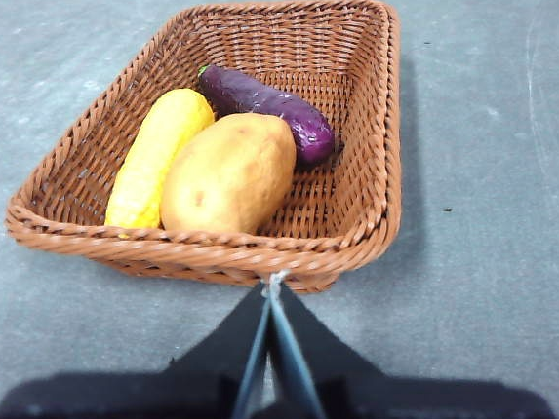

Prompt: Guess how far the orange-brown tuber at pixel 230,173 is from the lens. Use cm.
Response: 22.0

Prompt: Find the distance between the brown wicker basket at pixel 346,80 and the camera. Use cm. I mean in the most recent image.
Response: 38.2

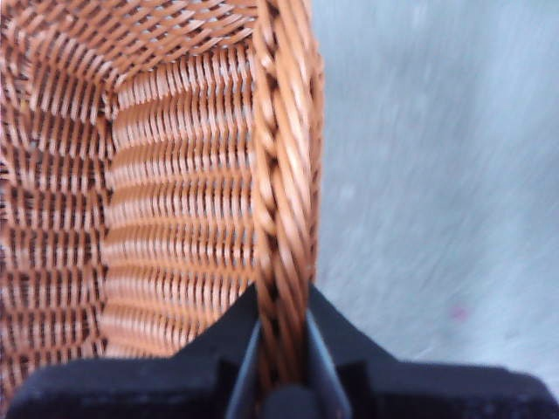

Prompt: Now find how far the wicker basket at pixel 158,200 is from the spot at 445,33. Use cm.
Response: 28.5

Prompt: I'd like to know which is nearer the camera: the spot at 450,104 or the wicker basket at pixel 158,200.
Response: wicker basket at pixel 158,200

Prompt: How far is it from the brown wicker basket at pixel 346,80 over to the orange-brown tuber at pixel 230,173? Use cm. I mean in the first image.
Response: 20.4

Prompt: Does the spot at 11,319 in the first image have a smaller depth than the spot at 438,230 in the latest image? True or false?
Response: True

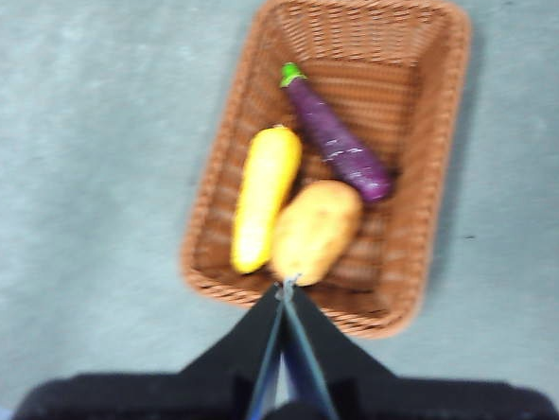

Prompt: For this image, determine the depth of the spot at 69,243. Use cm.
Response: 44.2

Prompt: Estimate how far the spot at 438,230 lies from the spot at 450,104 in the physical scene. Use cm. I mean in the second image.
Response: 10.8

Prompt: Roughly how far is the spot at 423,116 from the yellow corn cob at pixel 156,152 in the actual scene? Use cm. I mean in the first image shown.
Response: 21.3

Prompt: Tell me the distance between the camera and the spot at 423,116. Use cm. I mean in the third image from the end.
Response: 35.1

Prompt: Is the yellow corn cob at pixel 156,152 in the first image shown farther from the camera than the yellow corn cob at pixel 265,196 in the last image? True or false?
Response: False

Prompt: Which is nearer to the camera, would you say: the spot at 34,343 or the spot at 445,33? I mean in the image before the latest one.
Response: spot at 34,343

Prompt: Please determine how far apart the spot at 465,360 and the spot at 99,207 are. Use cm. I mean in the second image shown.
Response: 27.2

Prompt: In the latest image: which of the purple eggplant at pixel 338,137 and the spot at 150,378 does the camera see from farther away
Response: purple eggplant at pixel 338,137

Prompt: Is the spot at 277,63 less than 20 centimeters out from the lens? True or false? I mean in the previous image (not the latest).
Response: True

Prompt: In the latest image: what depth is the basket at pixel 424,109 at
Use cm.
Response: 38.1

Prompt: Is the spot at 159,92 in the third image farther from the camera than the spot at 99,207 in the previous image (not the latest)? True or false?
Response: True

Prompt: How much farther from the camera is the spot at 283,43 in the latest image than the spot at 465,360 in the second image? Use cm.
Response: 13.4

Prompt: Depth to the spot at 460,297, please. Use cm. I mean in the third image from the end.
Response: 23.2

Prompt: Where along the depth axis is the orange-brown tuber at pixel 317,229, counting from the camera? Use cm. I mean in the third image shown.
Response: 32.8

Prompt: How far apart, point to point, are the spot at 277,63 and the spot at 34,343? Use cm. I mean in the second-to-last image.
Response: 21.2

